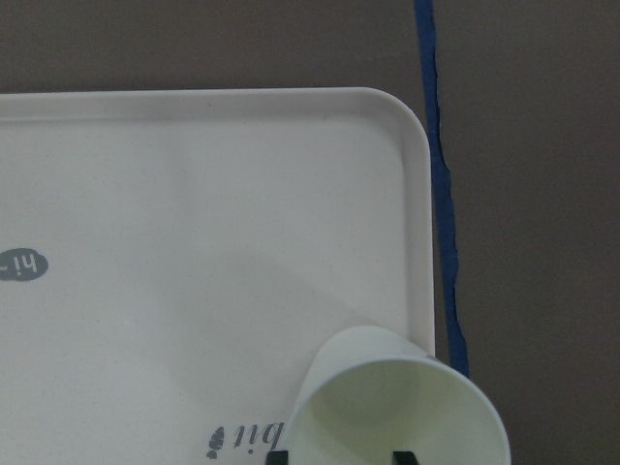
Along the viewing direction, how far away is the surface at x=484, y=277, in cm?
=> 24.0 cm.
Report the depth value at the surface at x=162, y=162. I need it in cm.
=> 22.3 cm.
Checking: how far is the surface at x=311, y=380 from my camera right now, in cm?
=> 21.5 cm.
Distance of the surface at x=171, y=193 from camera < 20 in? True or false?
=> True.
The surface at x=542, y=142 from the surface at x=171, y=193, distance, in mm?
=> 196 mm.
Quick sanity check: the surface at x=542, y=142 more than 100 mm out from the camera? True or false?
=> True.
